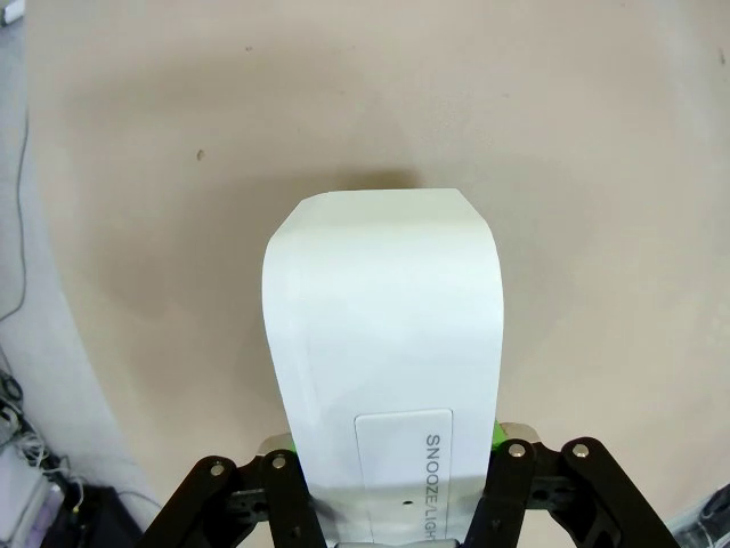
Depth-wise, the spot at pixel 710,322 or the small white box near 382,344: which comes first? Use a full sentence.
The nearer to the camera, of the spot at pixel 710,322 and the small white box near 382,344, is the small white box near 382,344.
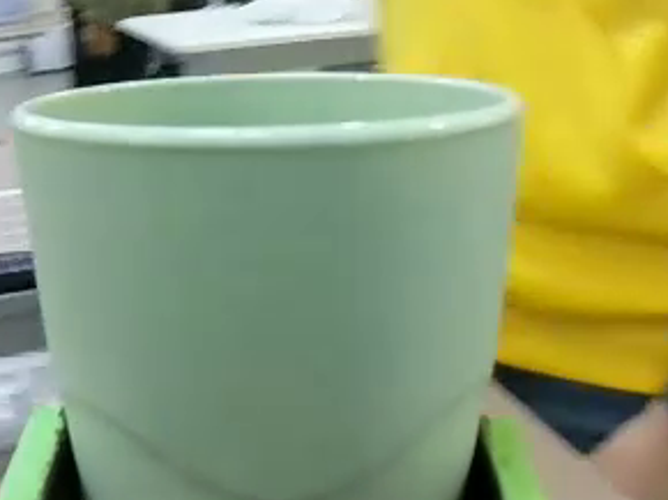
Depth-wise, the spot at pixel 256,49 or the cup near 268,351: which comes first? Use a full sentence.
The nearer to the camera, of the spot at pixel 256,49 and the cup near 268,351, is the cup near 268,351.
